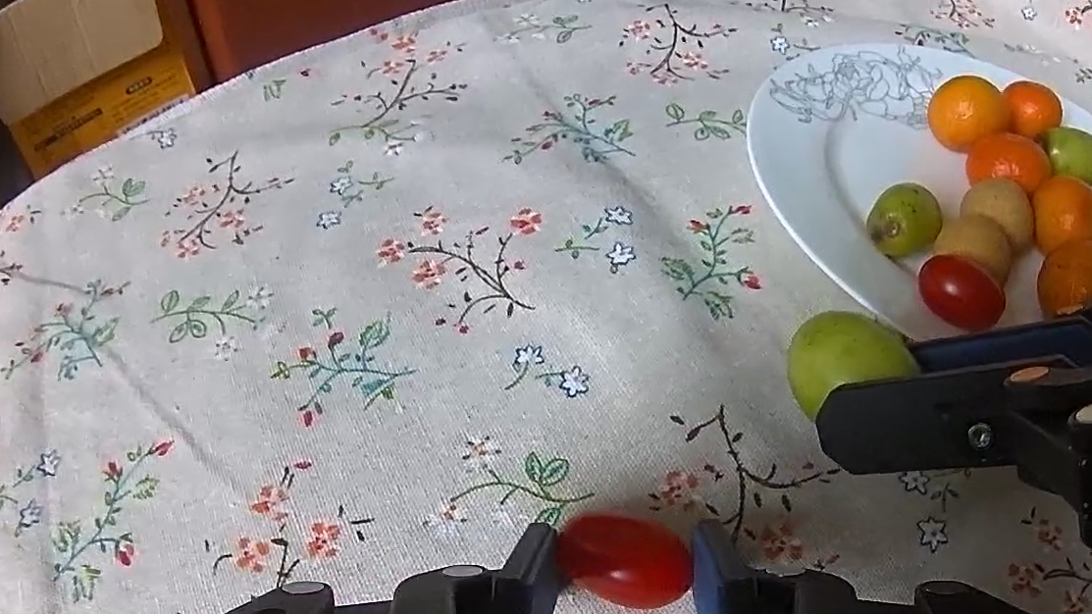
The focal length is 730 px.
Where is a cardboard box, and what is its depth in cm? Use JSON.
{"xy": [71, 70], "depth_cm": 30.9}
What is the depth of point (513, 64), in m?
0.29
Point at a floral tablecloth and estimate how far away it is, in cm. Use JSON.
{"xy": [434, 295], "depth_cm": 22.0}
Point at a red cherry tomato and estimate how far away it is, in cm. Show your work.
Pixel: (627, 560)
Edge pixels: (617, 604), (632, 517)
Apparent size = sqrt((632 - 617)^2 + (604 - 517)^2) = 88 px
Physical size: about 2.0 cm
Depth = focal length * physical size / apparent size = 730 * 2.0 / 88 = 16.6 cm
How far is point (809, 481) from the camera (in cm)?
18.6
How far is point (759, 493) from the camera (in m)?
0.18
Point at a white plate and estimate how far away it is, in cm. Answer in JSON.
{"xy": [802, 158], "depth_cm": 24.9}
